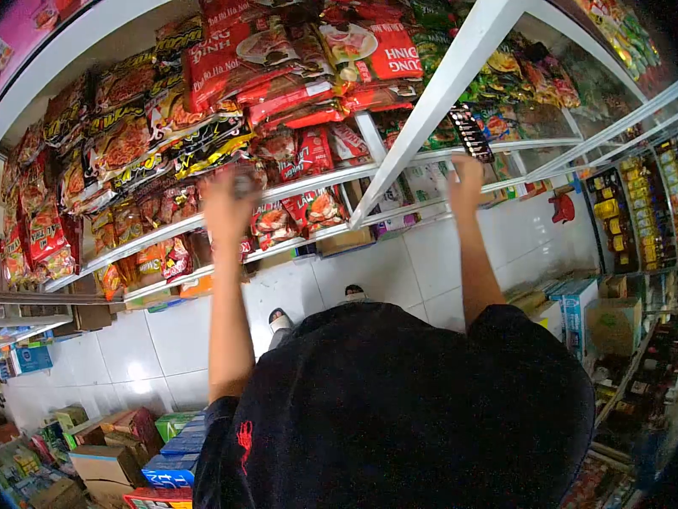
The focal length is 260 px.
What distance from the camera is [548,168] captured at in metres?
0.786

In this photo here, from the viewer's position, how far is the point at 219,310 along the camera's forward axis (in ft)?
1.086

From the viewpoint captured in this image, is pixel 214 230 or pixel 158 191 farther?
pixel 158 191

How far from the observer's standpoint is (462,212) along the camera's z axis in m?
0.397

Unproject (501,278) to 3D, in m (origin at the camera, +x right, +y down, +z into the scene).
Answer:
(0.922, 0.129, 1.260)

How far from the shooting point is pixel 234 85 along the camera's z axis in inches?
10.45

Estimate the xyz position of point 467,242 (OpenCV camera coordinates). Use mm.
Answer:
(215, -20, 398)

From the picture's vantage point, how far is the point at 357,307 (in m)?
0.401

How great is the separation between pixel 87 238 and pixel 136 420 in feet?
2.999

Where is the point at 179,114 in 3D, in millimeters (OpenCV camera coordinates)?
(-216, -194, 271)

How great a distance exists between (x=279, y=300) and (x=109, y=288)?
0.774m

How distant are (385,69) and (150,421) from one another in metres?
1.656

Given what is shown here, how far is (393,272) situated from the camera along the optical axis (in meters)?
1.340

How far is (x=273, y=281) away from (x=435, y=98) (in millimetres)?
1107

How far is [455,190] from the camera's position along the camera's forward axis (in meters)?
0.397

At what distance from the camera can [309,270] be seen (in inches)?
48.01

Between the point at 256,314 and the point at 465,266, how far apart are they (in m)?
1.045

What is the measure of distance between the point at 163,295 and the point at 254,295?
17.93 inches

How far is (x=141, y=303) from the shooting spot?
0.756 meters
